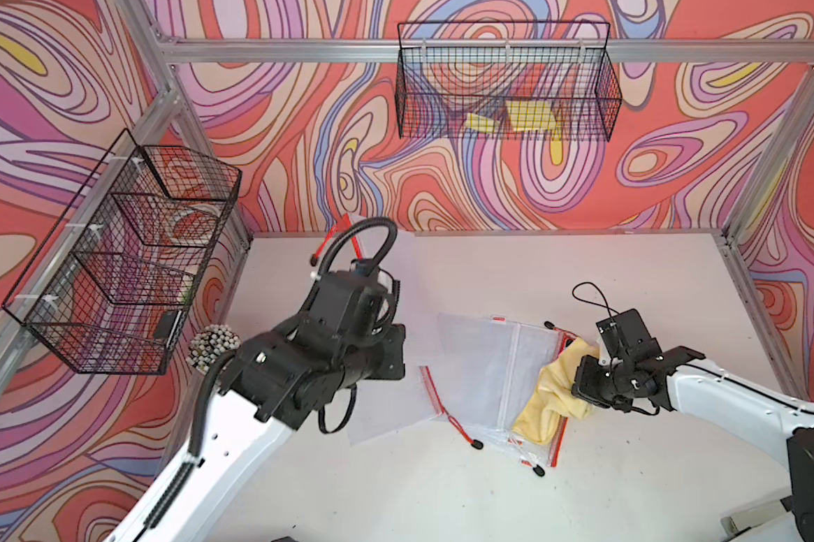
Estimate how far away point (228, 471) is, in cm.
41.5
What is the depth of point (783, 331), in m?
1.092
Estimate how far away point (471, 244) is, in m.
1.254
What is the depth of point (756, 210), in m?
1.189
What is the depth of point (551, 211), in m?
1.229
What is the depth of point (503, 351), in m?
1.023
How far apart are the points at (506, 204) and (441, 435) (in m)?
0.562
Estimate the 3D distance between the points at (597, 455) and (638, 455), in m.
0.076
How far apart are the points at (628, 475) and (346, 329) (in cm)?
61.1
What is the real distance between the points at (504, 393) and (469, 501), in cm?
20.3
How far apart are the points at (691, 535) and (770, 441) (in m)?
0.423
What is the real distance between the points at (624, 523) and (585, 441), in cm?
14.1
